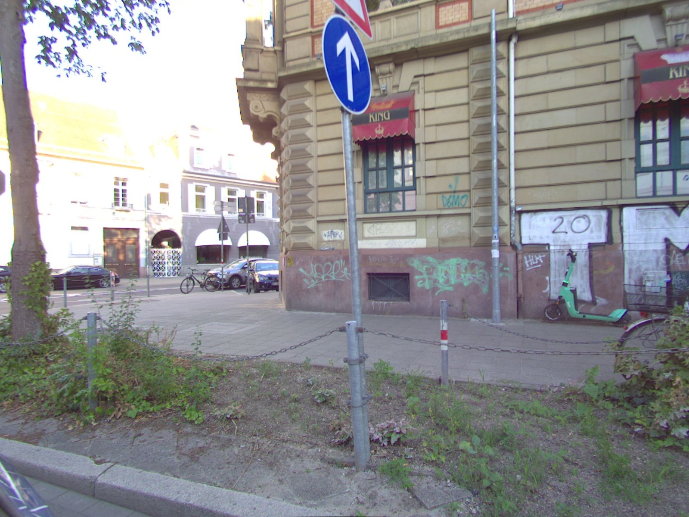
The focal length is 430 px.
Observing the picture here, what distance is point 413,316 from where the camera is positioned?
814 cm

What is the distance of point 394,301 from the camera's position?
339 inches

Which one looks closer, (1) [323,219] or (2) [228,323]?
(2) [228,323]

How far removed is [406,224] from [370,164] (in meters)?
1.49

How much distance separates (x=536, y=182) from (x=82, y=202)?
3110 centimetres

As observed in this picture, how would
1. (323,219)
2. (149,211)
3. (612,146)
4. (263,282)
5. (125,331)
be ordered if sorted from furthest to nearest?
(149,211)
(263,282)
(323,219)
(125,331)
(612,146)

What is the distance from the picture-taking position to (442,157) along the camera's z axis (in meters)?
8.27

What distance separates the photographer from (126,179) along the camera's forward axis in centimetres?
3175

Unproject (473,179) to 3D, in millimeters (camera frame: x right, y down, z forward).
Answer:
(2369, -1417, 7910)

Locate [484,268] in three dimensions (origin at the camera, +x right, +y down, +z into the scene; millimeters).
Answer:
(2526, 169, 7751)

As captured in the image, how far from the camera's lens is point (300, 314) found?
29.5ft

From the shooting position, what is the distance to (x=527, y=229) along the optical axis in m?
7.69

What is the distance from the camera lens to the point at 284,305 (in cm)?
979

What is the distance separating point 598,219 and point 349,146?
20.4 feet

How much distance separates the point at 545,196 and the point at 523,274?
1.39 m

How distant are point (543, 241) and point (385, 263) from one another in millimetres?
2877

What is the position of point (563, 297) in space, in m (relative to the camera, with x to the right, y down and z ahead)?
(3.61, 0.62, 7.06)

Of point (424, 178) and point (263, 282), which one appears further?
point (263, 282)

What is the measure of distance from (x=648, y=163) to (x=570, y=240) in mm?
1664

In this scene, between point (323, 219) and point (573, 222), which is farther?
point (323, 219)

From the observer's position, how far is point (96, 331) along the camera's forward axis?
8007 mm

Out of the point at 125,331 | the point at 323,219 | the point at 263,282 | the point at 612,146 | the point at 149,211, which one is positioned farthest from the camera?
the point at 149,211

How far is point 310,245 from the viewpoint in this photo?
9.18 meters
